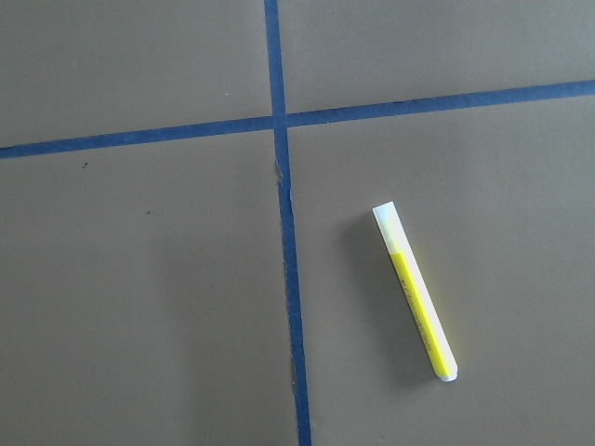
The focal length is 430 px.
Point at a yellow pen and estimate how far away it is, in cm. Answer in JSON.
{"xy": [442, 361], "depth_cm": 30.4}
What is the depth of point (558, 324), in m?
0.305
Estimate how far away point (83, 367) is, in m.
0.346
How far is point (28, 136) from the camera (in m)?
0.349
